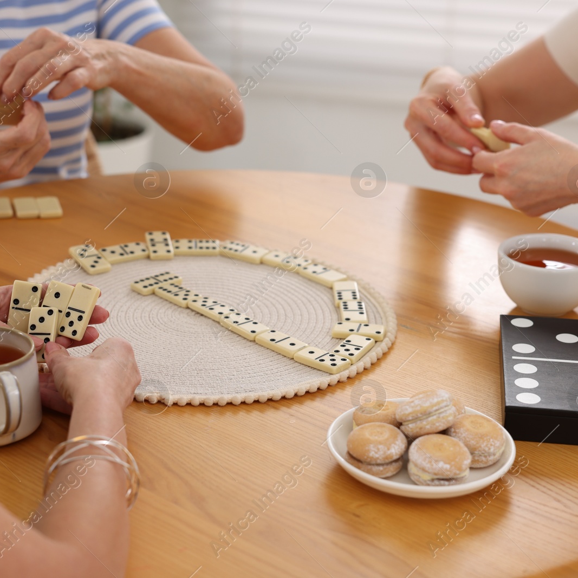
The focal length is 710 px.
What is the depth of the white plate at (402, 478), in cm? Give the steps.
Edge pixels: (326, 440), (511, 467)
Physical size ≈ 18.8 cm
Size in the image = sqrt((511 - 326)^2 + (467 - 440)^2) = 187 px
Distance from the camera = focal length * physical size / size in the image = 710 * 18.8 / 187 = 71.4 cm
